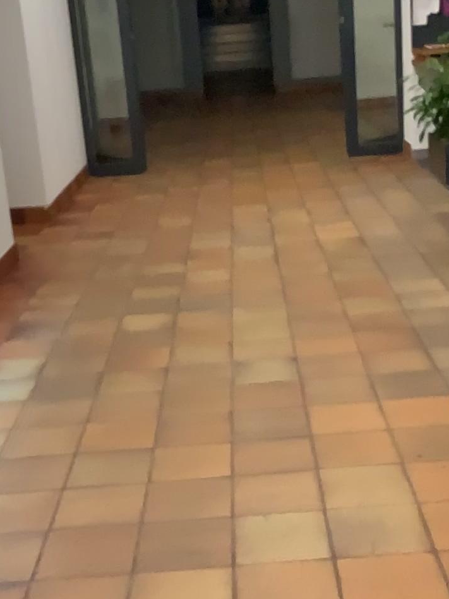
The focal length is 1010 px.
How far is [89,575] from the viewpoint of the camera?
251cm

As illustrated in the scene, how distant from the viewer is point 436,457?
2979 mm

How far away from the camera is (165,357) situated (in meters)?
4.00

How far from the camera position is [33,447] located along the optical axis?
3.28 meters

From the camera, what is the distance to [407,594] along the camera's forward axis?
91.4 inches

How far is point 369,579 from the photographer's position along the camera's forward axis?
2.39m

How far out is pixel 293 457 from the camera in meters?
3.07

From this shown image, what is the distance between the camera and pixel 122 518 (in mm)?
2778

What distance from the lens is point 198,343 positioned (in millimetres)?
4137
